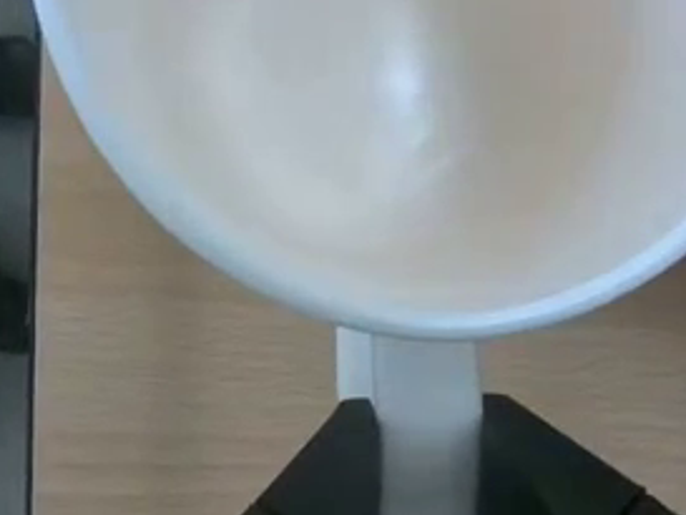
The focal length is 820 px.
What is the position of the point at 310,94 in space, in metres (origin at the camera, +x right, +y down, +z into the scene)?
(-0.005, -0.025, 0.124)

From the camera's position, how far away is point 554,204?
109 millimetres

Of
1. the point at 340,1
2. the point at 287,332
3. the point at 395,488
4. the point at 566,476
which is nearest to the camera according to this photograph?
the point at 566,476

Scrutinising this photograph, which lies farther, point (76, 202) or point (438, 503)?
point (76, 202)

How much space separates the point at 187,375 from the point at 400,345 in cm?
10.9

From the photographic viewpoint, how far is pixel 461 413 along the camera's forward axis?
0.101 meters

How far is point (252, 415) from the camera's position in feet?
0.658

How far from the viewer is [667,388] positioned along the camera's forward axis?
0.190 meters

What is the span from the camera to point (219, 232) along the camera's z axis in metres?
0.089

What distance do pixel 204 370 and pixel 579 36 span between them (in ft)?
0.406

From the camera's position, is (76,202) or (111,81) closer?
(111,81)

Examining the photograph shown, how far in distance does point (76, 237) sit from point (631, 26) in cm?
14.2

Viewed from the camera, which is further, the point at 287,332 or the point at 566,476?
the point at 287,332

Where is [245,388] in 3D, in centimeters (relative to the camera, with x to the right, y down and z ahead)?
(-2.4, 3.2, 20.0)

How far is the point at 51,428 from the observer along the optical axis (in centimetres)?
20.5

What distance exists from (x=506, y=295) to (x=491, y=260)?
14 millimetres

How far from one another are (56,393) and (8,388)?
13mm

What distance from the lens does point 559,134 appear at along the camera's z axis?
116mm

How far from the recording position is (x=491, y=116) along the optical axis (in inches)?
4.84

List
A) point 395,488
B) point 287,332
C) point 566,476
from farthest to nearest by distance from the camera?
point 287,332
point 395,488
point 566,476

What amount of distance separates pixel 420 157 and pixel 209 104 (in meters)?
0.033

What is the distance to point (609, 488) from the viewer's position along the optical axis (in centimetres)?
7.6

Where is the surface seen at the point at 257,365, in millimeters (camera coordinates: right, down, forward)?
(-21, 27, 200)
